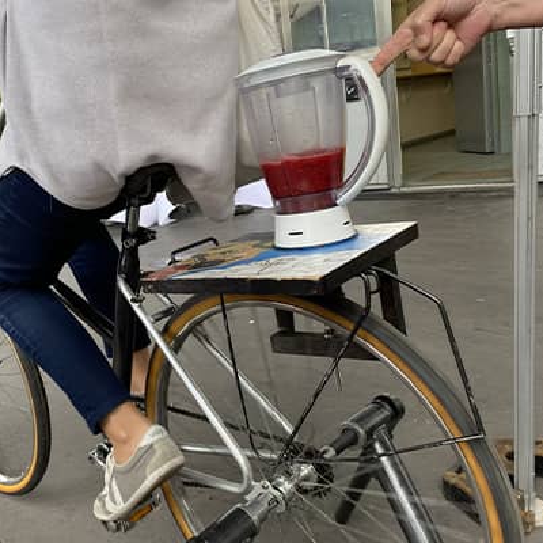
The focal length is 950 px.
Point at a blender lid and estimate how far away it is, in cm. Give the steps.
Position in the image: (288, 67)
Endpoints: (236, 79), (344, 53)
Size in the image = sqrt((344 - 236)**2 + (79 - 53)**2) = 111 px
Real size ~ 20.1 cm
Depth = focal length * real size / size in the image = 950 * 20.1 / 111 = 172.0 cm
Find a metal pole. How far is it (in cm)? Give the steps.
Position in the image: (526, 249)
Endpoints: (526, 509), (530, 29)
Size in the image = sqrt((530 - 526)**2 + (509 - 29)**2) = 480 px
Real size ~ 98.3 cm
Depth = focal length * real size / size in the image = 950 * 98.3 / 480 = 194.6 cm
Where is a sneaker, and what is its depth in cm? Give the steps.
Position in the image: (137, 475)
Endpoints: (97, 517), (171, 439)
Size in the image = sqrt((171 - 97)**2 + (517 - 439)**2) = 108 px
Real size ~ 21.0 cm
Depth = focal length * real size / size in the image = 950 * 21.0 / 108 = 184.7 cm
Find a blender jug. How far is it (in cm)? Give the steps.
Position in the image: (311, 140)
Endpoints: (307, 50), (315, 245)
Size in the image = sqrt((315 - 307)**2 + (245 - 50)**2) = 195 px
Real size ~ 36.6 cm
Depth = focal length * real size / size in the image = 950 * 36.6 / 195 = 178.3 cm
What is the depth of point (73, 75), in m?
1.674
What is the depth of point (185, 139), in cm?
174.4
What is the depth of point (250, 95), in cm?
178.5
